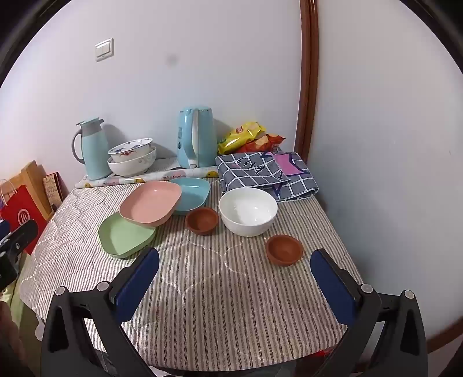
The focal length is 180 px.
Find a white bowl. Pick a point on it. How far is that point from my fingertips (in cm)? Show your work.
Where the fingertips would meet: at (236, 246), depth: about 12.9 cm
White bowl: at (248, 211), depth: about 40.8 cm
Ahead = object depth - fingertip depth = 40.8 - 12.9 = 27.9 cm
Right of the fingertips: about 2.9 cm
Down from the fingertips: about -0.5 cm
Distance = sqrt(ahead^2 + right^2 + down^2) = sqrt(27.9^2 + 2.9^2 + (-0.5)^2) = 28.1 cm
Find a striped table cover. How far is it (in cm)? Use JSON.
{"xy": [216, 308], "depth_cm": 24.9}
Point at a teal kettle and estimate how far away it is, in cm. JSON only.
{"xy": [94, 143], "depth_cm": 48.8}
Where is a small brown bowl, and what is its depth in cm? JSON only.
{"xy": [283, 249], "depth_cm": 33.2}
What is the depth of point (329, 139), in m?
0.544
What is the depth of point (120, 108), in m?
0.540
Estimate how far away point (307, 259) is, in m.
0.323
